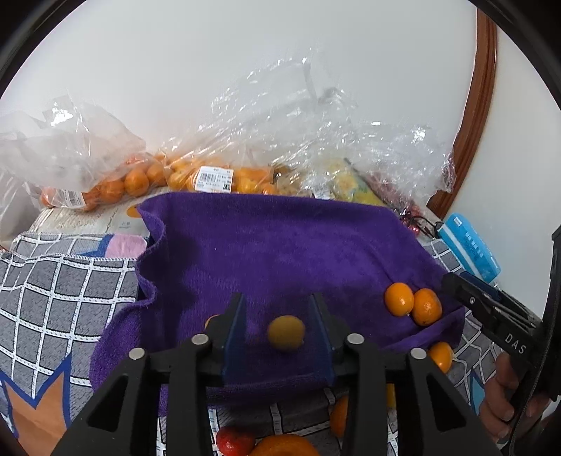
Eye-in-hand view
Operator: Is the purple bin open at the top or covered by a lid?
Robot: It is open at the top, with no lid on it.
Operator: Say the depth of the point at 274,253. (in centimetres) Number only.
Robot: 23.1
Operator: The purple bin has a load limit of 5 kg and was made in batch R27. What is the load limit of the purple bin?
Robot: 5 kg
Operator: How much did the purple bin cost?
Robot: Can't tell from the photo.
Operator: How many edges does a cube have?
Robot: A cube has twelve edges.
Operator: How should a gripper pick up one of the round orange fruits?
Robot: Close around its middle gently, with just enough force to hold it without bruising it.
